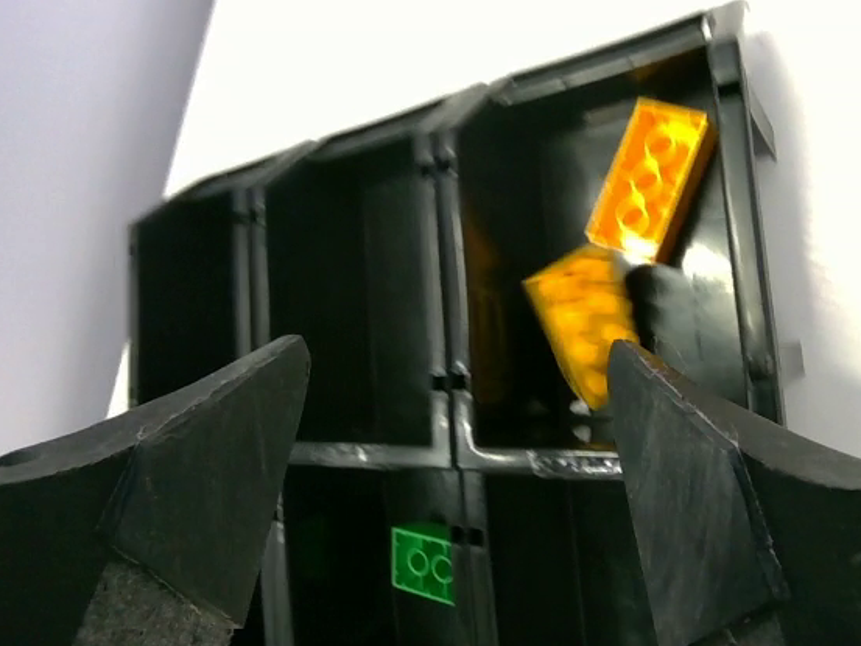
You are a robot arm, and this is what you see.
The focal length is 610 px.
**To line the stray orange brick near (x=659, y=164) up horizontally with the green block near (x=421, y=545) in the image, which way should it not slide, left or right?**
right

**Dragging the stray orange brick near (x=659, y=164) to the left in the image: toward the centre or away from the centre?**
toward the centre

